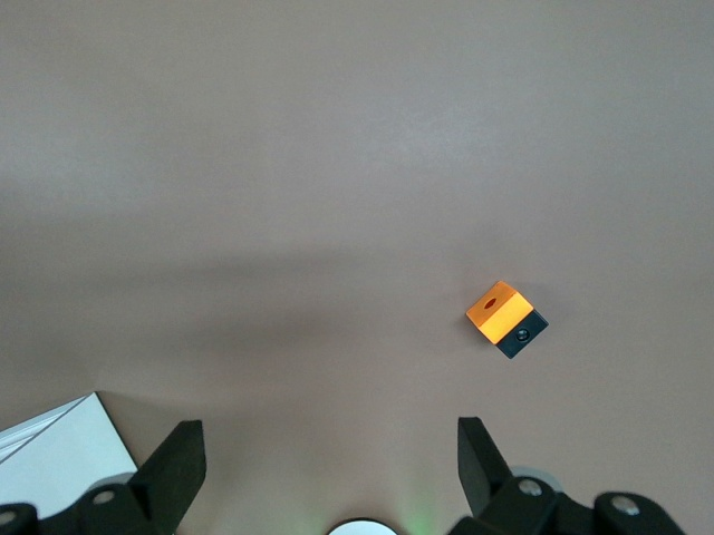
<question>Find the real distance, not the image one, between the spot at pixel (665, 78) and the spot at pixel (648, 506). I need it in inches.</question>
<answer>approximately 26.4 in</answer>
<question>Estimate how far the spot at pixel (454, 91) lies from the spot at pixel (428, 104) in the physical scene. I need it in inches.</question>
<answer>approximately 1.5 in</answer>
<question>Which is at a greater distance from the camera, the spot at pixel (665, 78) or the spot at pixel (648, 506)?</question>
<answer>the spot at pixel (665, 78)</answer>
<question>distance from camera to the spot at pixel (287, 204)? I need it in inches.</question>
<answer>approximately 24.2 in</answer>
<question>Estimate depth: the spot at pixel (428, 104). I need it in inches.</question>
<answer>approximately 23.1 in</answer>
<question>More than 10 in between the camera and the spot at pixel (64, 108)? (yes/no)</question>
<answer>yes</answer>
